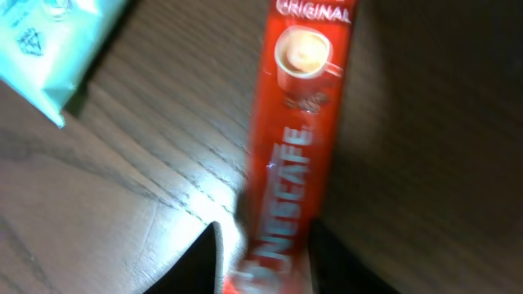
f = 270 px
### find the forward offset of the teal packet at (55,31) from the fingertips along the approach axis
about 2.8 centimetres

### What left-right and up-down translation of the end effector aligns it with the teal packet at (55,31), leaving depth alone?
left by 7.1 centimetres / up by 6.9 centimetres

